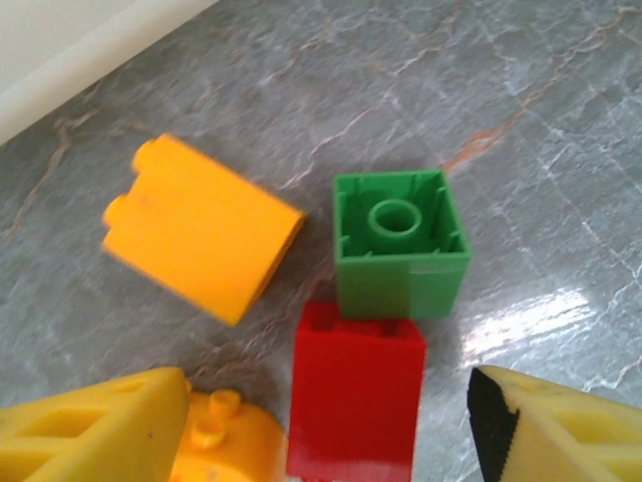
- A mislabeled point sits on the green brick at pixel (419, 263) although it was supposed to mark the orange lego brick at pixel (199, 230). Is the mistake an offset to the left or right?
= right
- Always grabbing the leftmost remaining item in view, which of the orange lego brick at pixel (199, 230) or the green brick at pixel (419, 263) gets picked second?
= the green brick
